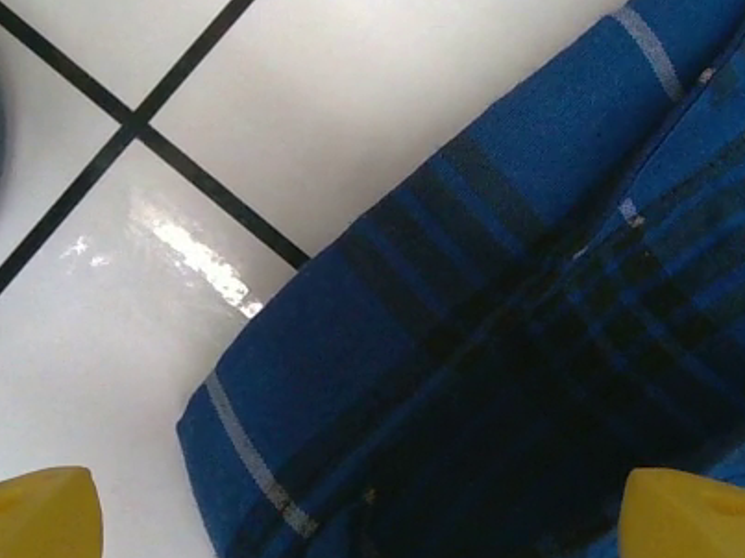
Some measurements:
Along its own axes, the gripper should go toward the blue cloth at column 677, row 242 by 6 centimetres to the right and 1 centimetre up.
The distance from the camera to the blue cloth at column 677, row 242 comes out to 14 centimetres.
